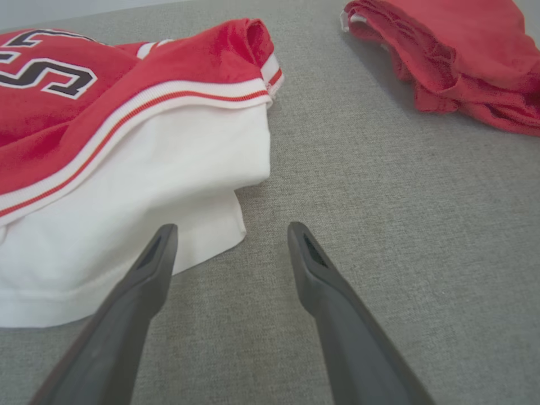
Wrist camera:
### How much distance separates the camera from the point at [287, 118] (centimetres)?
I'd estimate 19.0 cm.

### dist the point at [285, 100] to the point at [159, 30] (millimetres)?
It comes to 167 mm.

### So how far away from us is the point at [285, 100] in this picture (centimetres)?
The depth is 20.0 cm.

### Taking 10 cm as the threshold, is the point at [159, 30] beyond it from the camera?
Yes

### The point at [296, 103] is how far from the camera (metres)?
I'd say 0.199 m.

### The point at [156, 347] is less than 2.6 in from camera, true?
No

